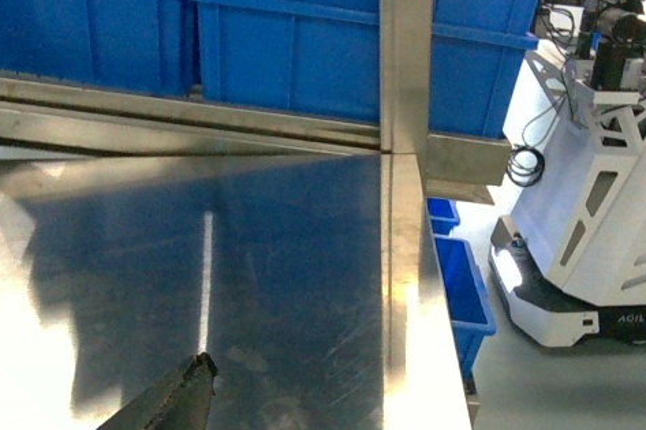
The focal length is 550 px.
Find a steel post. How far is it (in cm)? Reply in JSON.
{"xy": [409, 30], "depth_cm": 67.6}
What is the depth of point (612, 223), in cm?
142.6
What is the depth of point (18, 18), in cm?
79.5
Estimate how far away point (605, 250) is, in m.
1.445
